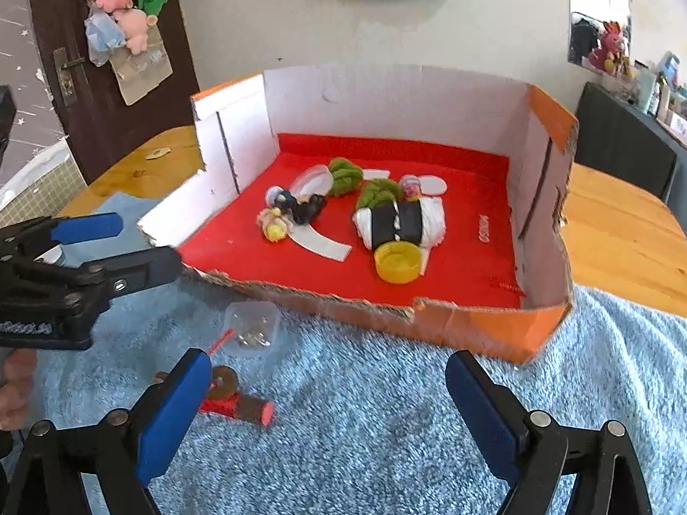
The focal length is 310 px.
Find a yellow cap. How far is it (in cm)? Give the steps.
Pixel: (399, 261)
Edge pixels: (375, 262), (421, 262)
Size in pixels = 421 − 375 = 46 px
Physical size ≈ 3.0 cm
Depth = focal length × physical size ÷ size in pixels = 310 × 3.0 ÷ 46 = 20.2 cm
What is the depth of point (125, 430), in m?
0.059
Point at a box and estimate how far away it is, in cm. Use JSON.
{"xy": [494, 292], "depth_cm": 17.1}
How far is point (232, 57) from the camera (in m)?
1.222
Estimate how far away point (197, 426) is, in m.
0.143
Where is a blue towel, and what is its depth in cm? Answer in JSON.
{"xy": [366, 490], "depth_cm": 11.3}
